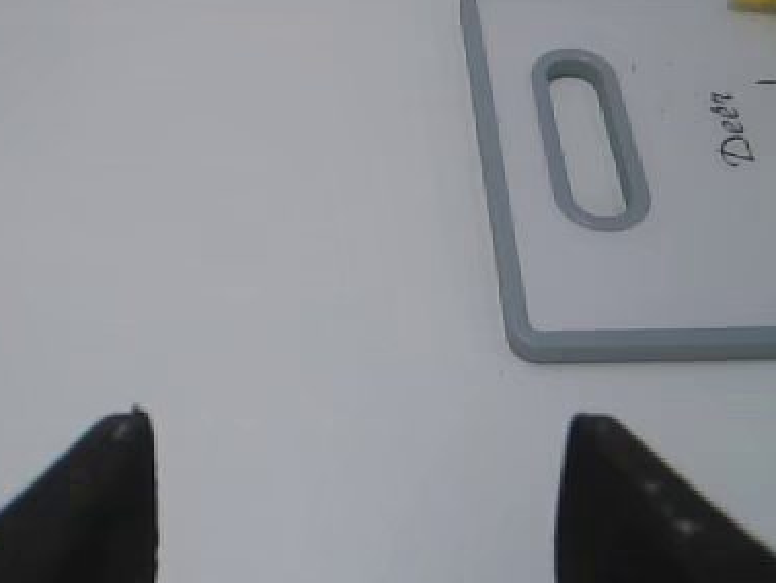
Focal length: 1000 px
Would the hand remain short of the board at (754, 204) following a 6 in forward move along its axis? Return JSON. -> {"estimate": true}
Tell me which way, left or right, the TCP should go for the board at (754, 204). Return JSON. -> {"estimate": "right"}
